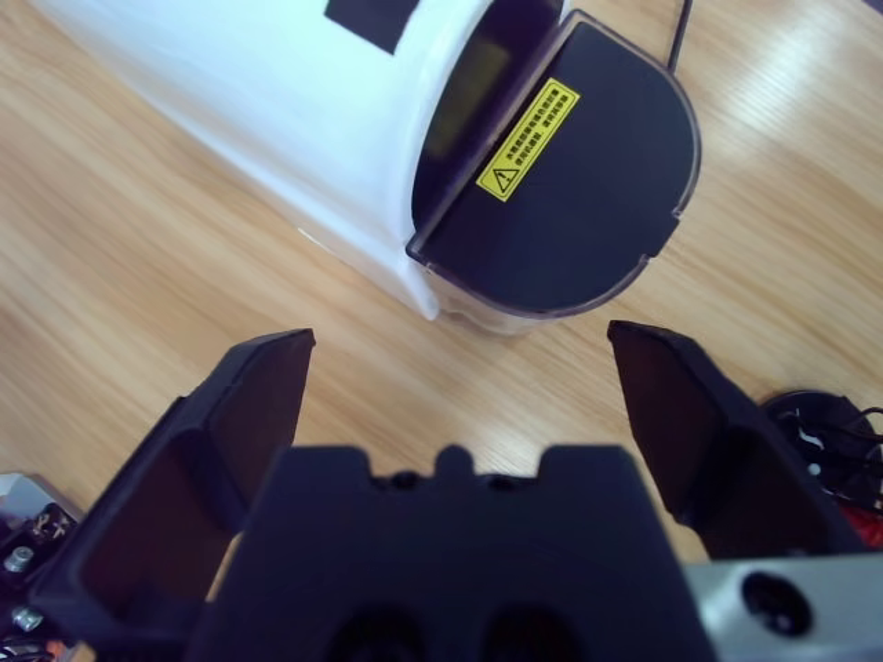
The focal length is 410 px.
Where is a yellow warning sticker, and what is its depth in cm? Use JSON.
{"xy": [529, 138], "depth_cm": 14.0}
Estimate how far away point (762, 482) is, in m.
0.07
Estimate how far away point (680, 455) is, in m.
0.09
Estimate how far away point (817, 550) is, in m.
0.06
